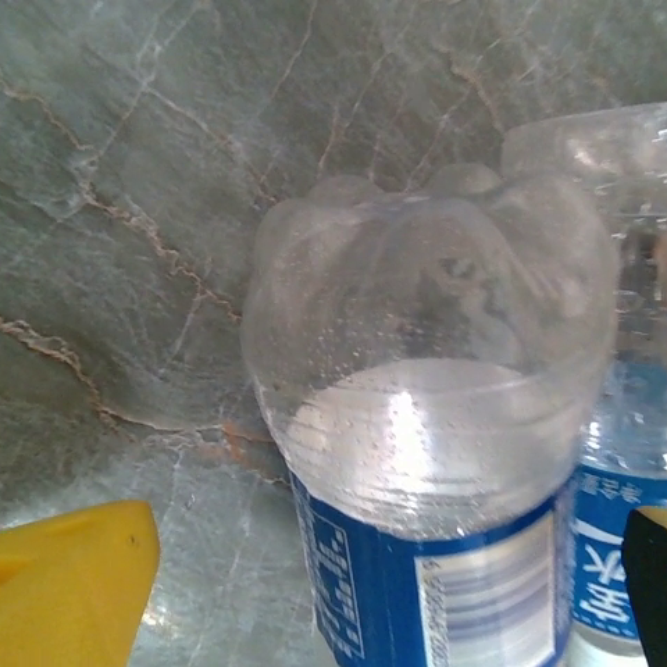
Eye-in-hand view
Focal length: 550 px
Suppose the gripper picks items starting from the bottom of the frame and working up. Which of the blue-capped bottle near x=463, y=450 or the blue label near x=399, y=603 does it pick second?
The blue-capped bottle.

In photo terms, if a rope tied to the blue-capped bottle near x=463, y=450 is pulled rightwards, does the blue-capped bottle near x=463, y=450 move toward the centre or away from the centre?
Away from the centre.

